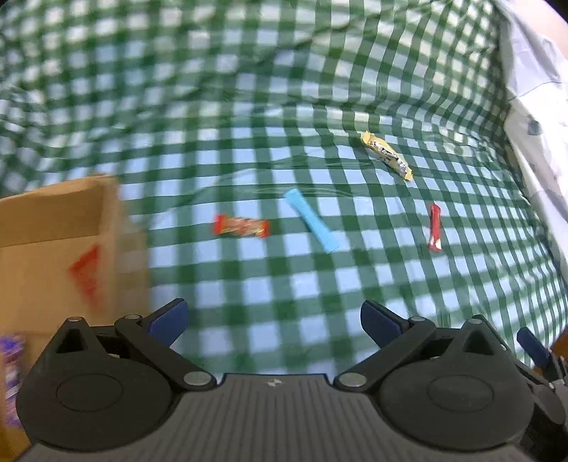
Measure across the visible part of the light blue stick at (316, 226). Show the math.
Physical size: about 10.9 cm
Endpoints: (289, 190), (334, 249)
Size in pixels = sqrt((334 - 289)^2 + (249 - 190)^2) = 74 px
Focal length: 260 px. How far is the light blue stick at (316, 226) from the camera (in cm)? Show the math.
Distance = focal length * physical size / size in pixels = 260 * 10.9 / 74 = 38.3 cm
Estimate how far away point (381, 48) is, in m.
0.389
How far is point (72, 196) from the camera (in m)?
0.212
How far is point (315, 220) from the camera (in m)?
0.369
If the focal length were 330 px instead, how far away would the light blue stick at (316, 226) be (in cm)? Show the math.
Distance = focal length * physical size / size in pixels = 330 * 10.9 / 74 = 48.6 cm
